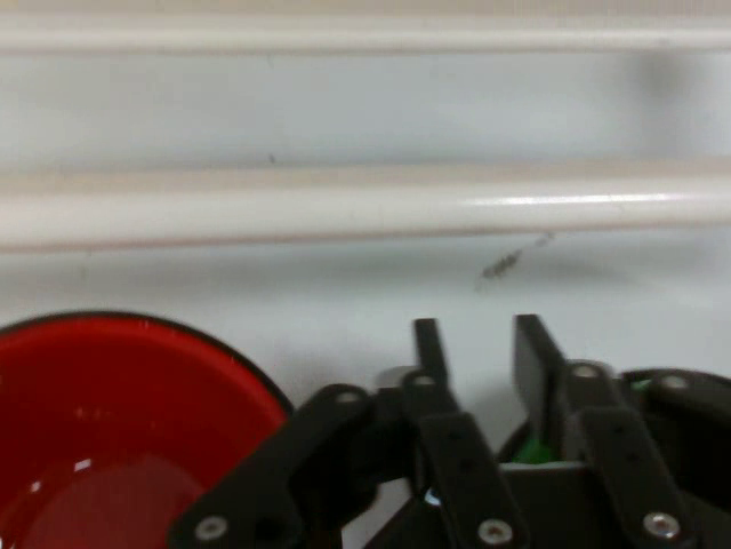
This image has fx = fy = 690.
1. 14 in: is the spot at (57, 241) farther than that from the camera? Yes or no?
No.
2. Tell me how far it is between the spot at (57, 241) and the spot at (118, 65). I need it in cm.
15.9 cm.
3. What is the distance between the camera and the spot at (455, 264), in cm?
28.4 cm.
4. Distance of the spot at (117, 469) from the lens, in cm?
25.1 cm.
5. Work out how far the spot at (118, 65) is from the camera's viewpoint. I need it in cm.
29.4 cm.
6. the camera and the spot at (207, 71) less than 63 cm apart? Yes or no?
Yes.
